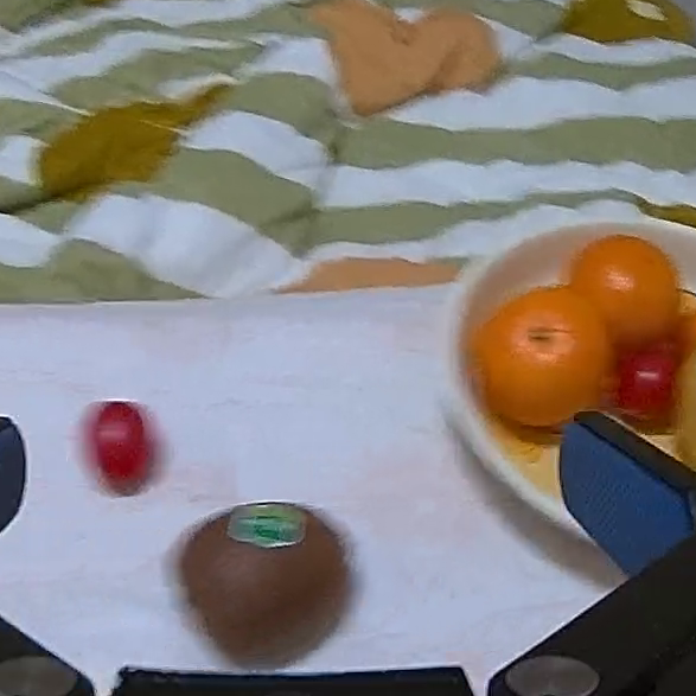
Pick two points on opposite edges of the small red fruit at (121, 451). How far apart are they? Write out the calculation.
Real size ≈ 3.7 cm
Endpoints: (111, 400), (129, 491)
Size in pixels = √((129 − 111)² + (491 − 400)²) = 93 px
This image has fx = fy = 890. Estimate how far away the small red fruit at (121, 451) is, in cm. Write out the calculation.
Distance from the camera = focal length × real size / size in pixels = 890 × 3.7 / 93 = 35.4 cm
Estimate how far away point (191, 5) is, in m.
1.110
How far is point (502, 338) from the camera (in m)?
0.355
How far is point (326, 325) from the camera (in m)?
0.421
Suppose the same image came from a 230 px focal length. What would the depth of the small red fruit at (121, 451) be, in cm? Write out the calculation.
Distance from the camera = focal length × real size / size in pixels = 230 × 3.7 / 93 = 9.2 cm
